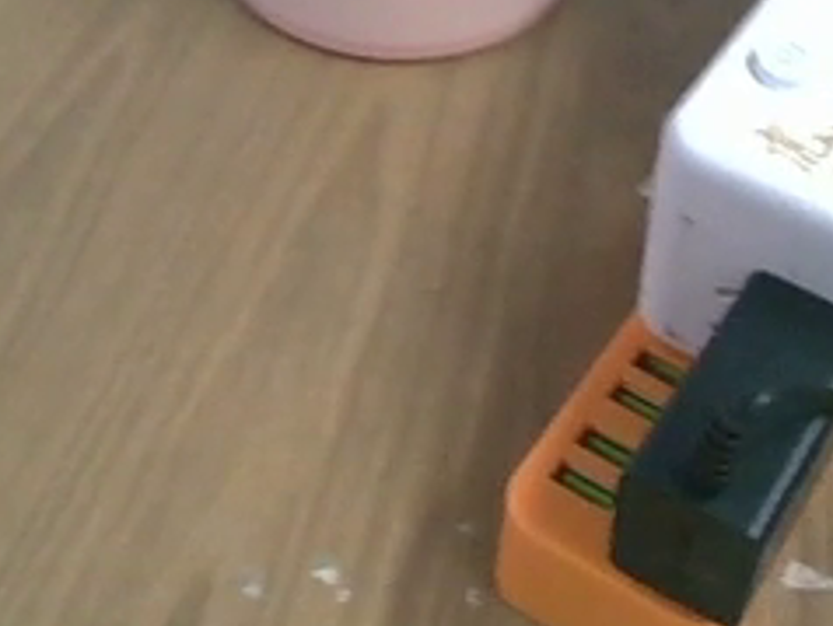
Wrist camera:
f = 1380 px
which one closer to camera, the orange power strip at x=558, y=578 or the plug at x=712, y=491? the plug
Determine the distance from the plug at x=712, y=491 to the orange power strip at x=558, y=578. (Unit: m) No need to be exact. 0.05 meters
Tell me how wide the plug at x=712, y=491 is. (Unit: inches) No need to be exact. 1 inch
